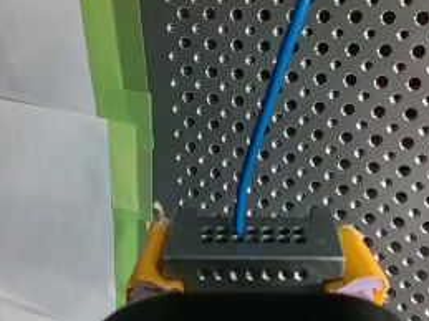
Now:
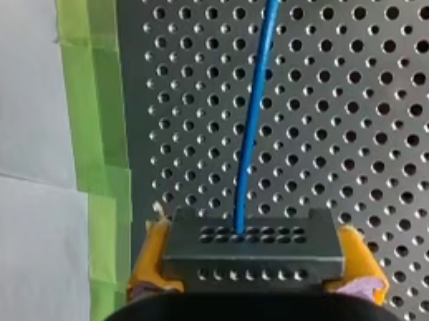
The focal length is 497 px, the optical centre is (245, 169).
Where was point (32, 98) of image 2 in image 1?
[47, 19]
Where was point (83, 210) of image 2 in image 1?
[103, 137]
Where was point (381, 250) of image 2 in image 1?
[413, 174]
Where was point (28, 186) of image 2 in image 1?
[47, 113]
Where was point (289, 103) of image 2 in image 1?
[318, 16]
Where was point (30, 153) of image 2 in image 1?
[48, 78]
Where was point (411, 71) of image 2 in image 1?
out of view
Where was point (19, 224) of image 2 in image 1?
[39, 153]
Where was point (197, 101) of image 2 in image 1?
[220, 17]
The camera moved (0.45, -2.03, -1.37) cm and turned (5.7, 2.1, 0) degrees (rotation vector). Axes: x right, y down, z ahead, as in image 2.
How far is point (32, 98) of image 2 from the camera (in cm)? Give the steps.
In image 1: (47, 19)
Lens distortion: small
With the camera's turn undone = (47, 19) rotated by (-5.7, -2.1, 0) degrees = (31, 70)
Parallax in y = 70 - 98 = -28 px
Pixels from centre = 70 - 169 = -99 px
Depth = (focal length * move down - pixels from centre * move ahead) / parallax = (497 * (-2.03) - (-99) * (-1.37)) / (-28) = (-1008.91 - 135.63) / (-28) = -1144.54 / (-28) = 40.9 cm
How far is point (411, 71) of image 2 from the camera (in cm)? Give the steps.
In image 1: out of view, so can't triangulate
Depth by eye ≈ 32.0 cm
